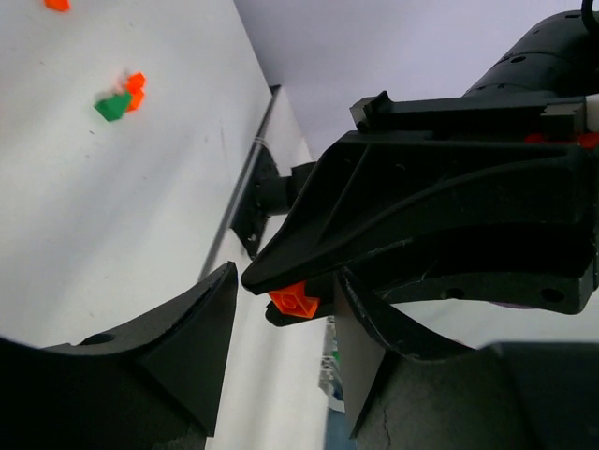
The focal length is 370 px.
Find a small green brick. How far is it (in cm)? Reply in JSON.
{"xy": [113, 107], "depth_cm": 33.5}
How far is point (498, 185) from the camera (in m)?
0.11
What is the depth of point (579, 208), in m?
0.10
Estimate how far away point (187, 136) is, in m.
0.46
